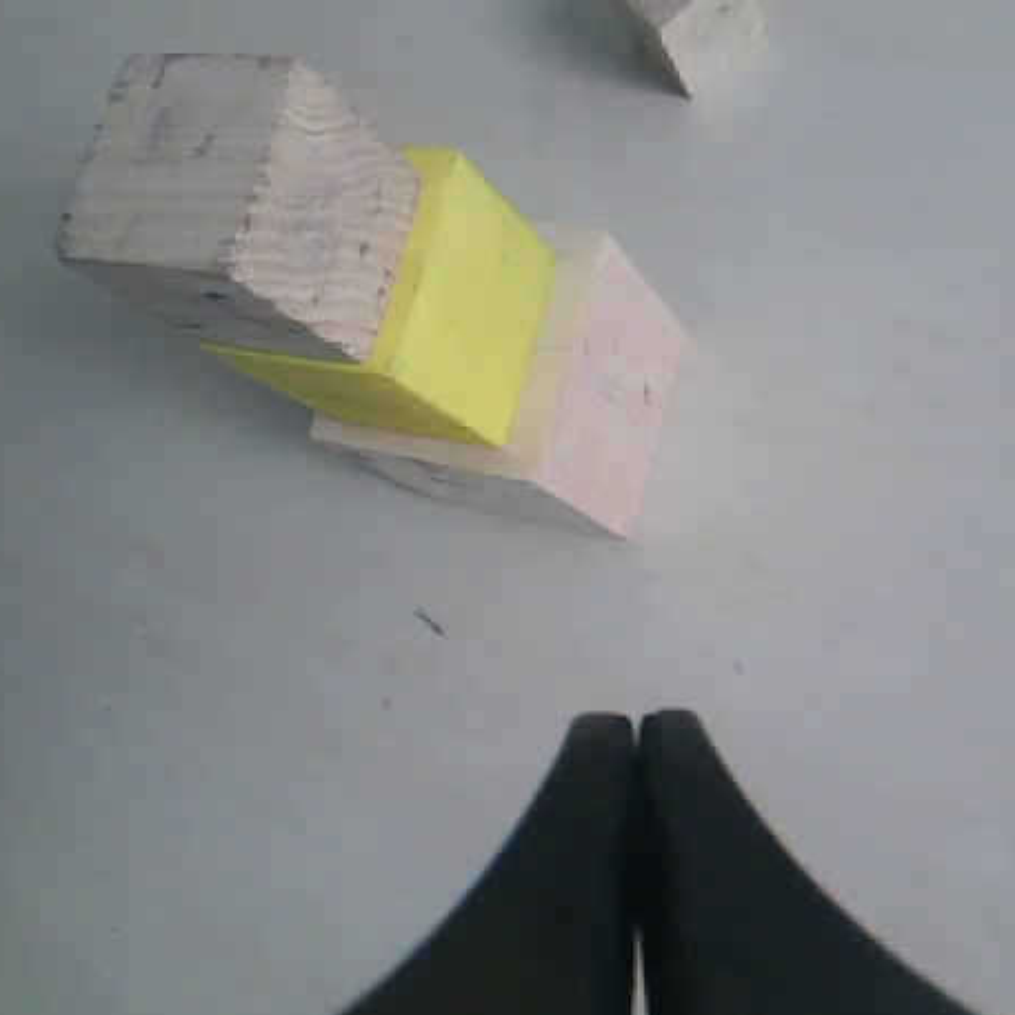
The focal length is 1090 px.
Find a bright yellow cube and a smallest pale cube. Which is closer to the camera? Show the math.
Bright yellow cube: at (440, 376), depth ≈ 27.5 cm
Smallest pale cube: at (574, 460), depth ≈ 32.3 cm
Compare the depths: 27.5 < 32.3
Closer: bright yellow cube
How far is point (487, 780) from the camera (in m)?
0.371
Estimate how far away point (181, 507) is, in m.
0.454
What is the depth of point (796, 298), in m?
0.376
